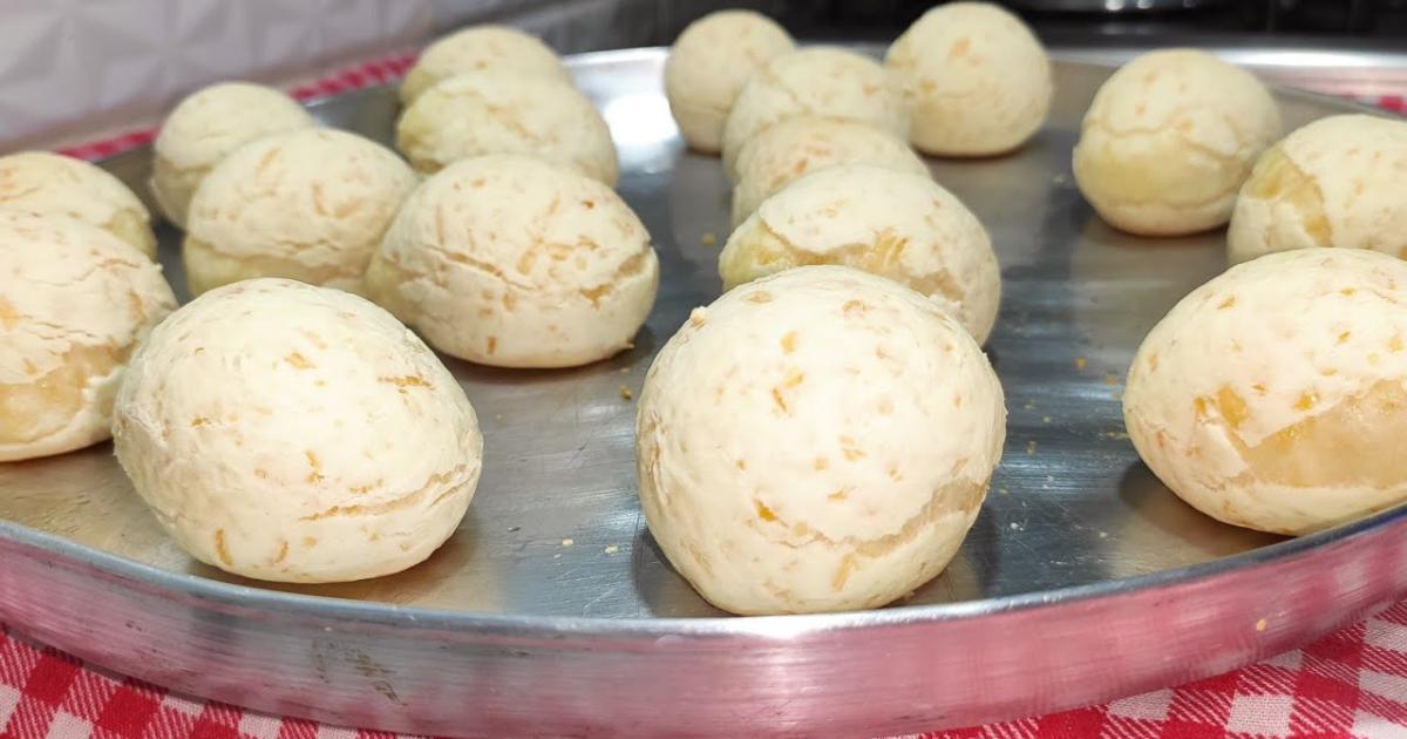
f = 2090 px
point-to-point distance the spot at (845, 244)–the baked dough ball at (816, 443): 8.3cm
more distant of the spot at (845, 244) / the spot at (804, 582): The spot at (845, 244)
the baked dough ball at (816, 443) depth estimate: 28.4cm
depth reading for the spot at (171, 479): 30.1cm
depth of the spot at (406, 440): 30.5cm
